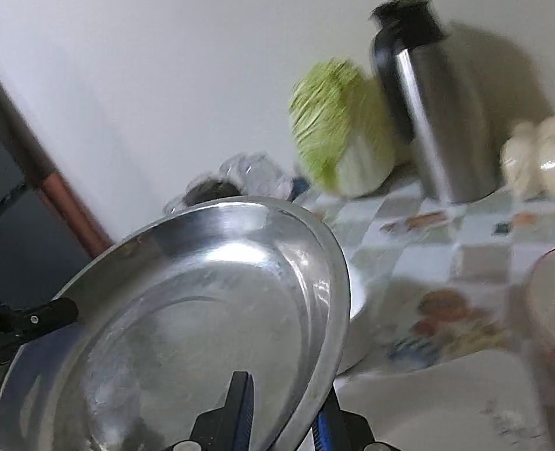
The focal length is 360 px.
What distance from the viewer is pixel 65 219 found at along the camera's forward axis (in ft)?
4.368

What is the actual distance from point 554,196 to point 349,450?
0.407 meters

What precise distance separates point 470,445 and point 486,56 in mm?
483

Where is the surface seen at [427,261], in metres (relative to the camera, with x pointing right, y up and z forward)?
(0.160, -0.034, 0.356)

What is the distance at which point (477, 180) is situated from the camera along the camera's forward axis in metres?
0.396

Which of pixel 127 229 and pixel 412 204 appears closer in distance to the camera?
pixel 412 204

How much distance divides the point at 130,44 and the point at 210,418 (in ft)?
2.795

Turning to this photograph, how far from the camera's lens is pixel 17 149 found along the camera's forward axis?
46.35 inches

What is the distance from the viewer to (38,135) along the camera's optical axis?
1195mm

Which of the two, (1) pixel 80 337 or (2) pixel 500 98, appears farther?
(2) pixel 500 98

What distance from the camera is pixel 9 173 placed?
1.148 m

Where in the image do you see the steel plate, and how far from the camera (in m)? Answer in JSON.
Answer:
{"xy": [184, 344], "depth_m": 0.178}

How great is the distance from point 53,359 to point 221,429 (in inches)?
6.90

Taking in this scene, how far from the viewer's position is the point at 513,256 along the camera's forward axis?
0.986ft

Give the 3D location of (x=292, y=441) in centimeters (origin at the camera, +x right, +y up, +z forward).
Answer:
(0.4, -6.0, 8.6)

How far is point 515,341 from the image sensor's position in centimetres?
22.9

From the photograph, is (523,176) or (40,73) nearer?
(523,176)

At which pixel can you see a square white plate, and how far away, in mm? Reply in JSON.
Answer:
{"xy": [457, 437], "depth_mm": 171}

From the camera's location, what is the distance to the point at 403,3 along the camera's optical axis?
326 mm
